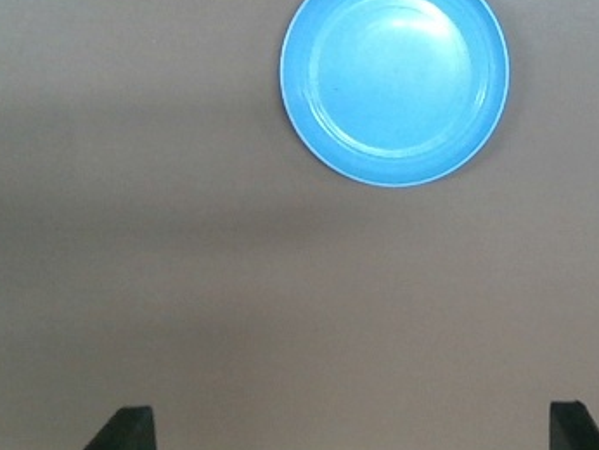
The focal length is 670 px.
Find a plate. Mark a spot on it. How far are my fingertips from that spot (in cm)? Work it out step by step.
Where the fingertips would meet: at (353, 414), depth: about 16.4 cm
Plate: at (395, 54), depth: about 58.8 cm
Ahead = object depth - fingertip depth = 58.8 - 16.4 = 42.4 cm
Right of the fingertips: about 0.9 cm
Down from the fingertips: about -16.2 cm
Straight-line distance = sqrt(ahead^2 + right^2 + down^2) = sqrt(42.4^2 + 0.9^2 + (-16.2)^2) = 45.4 cm
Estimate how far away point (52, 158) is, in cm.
62.2
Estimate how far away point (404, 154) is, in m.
0.602
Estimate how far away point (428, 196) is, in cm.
62.4
